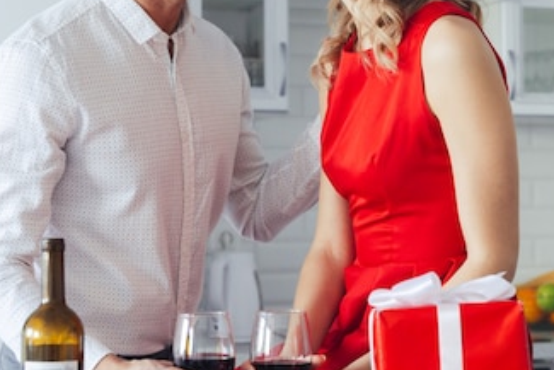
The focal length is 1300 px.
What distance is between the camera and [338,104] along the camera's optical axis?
7.02 feet

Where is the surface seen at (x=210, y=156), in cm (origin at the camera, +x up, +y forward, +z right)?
(5, 234, -12)

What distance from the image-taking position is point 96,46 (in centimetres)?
224

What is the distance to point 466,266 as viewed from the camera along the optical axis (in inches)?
71.7

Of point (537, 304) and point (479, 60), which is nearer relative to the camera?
point (479, 60)

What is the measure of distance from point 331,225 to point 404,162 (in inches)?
10.8

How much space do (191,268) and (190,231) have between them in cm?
7

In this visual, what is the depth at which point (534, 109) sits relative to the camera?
3786 millimetres

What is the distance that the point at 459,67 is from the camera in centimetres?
188

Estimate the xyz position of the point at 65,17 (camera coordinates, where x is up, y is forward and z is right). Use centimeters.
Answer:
(29, 224, -37)

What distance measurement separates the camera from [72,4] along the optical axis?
2.27 meters

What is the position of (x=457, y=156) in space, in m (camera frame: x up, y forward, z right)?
(0.04, 1.86, 0.26)

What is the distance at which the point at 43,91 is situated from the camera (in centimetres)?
213

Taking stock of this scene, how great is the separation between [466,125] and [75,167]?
0.70 metres

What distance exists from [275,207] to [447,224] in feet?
1.81

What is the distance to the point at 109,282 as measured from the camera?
2.20 m

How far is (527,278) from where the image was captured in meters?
4.15

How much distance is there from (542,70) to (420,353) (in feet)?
8.20

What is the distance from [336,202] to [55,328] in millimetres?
790

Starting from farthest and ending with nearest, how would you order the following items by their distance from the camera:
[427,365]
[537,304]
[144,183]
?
[537,304] > [144,183] > [427,365]

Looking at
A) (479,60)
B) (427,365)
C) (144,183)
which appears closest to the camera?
(427,365)

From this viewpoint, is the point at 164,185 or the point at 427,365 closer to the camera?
the point at 427,365

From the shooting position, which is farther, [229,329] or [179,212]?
[179,212]
